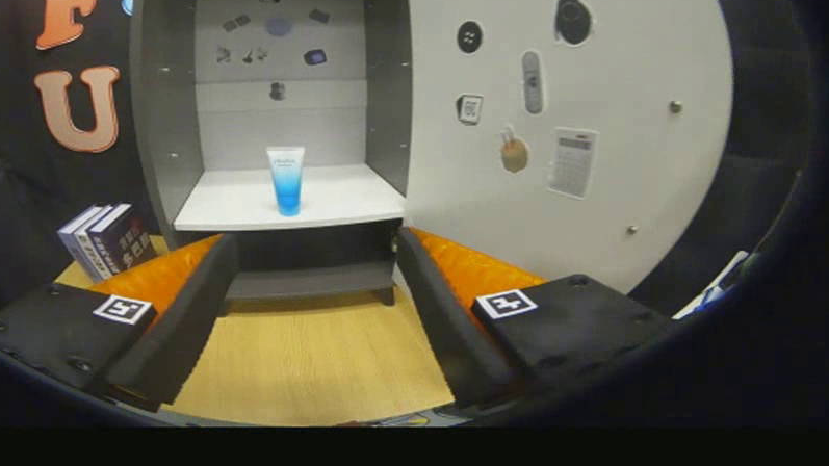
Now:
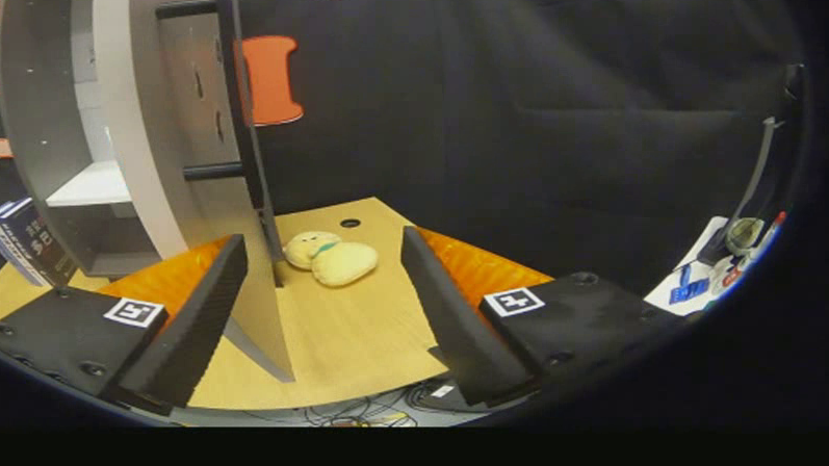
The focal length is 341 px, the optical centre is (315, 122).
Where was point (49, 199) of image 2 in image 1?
[178, 219]
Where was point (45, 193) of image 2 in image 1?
[172, 212]
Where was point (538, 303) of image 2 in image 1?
on the gripper
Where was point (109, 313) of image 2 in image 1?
on the gripper
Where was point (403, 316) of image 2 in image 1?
hidden
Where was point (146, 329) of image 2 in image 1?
on the gripper
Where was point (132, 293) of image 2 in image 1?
on the gripper
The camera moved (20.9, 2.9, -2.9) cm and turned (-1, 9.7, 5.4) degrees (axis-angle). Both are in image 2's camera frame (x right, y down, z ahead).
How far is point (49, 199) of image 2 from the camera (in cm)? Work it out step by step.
In image 1: (178, 219)
Lens distortion: too large to triangulate
Depth by eye ≈ 47.1 cm
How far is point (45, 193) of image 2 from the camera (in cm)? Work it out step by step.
In image 1: (172, 212)
Lens distortion: too large to triangulate
Depth by eye ≈ 46.3 cm
